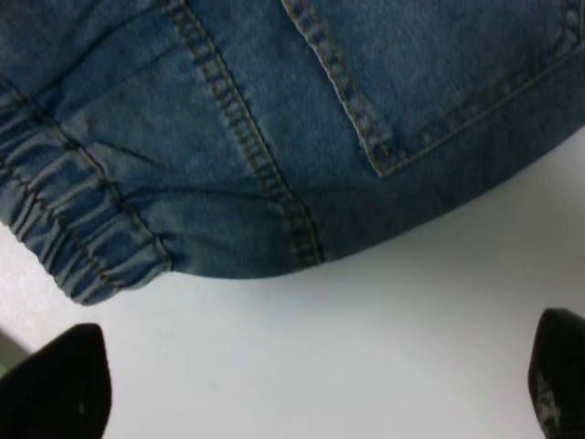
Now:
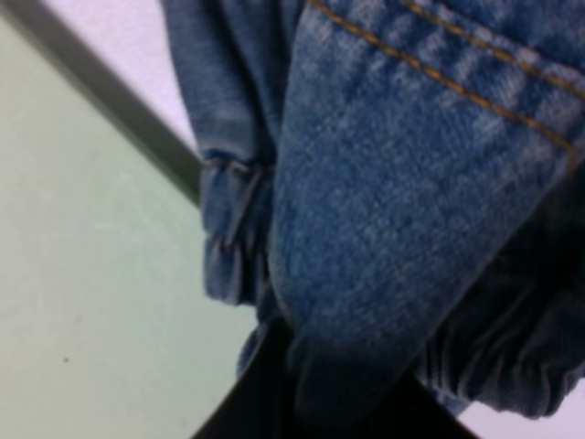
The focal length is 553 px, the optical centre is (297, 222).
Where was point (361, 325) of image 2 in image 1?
moved
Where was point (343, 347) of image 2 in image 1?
moved
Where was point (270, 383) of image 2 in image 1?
on the gripper
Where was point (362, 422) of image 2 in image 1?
on the gripper
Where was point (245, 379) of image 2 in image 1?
on the gripper
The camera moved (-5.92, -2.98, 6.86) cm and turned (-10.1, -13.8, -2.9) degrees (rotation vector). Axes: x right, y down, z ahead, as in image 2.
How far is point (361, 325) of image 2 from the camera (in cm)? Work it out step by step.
In image 1: it moved, so can't triangulate
Estimated depth: about 9.3 cm
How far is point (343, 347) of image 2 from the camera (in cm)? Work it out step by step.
In image 1: it moved, so can't triangulate
Estimated depth: about 9.3 cm
